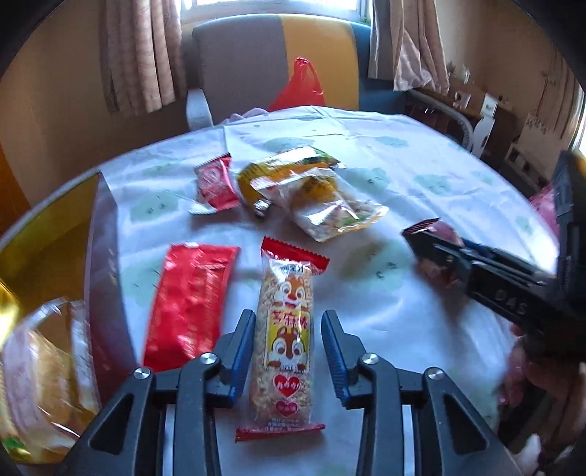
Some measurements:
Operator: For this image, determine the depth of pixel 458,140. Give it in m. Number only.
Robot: 0.910
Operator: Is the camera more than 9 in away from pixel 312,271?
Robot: No.
